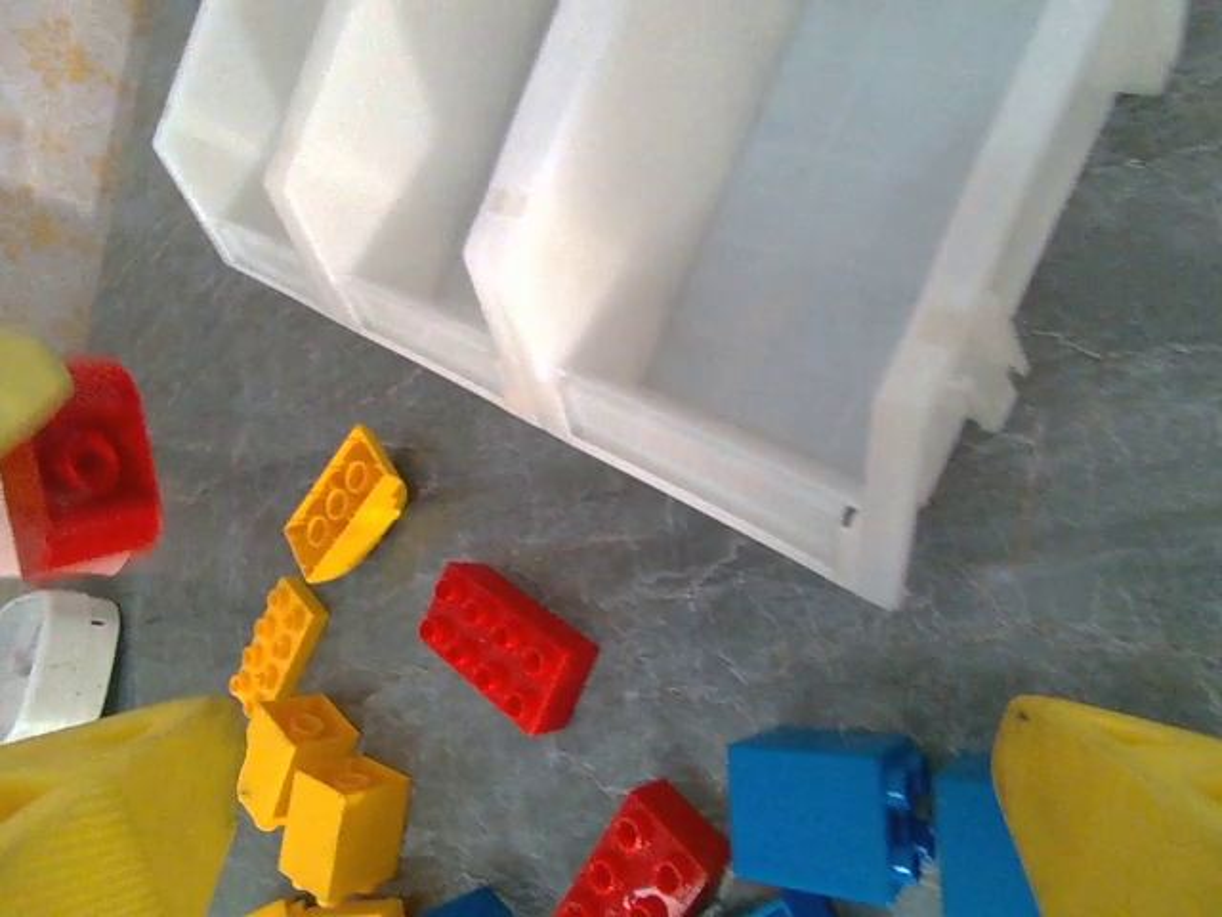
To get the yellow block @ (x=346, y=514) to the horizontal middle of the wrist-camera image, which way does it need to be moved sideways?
Right.
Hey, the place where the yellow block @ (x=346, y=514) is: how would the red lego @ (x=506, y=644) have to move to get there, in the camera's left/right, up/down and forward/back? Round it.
3 in left / 1 in up / 2 in forward.
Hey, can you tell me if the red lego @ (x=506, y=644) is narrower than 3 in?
Yep.
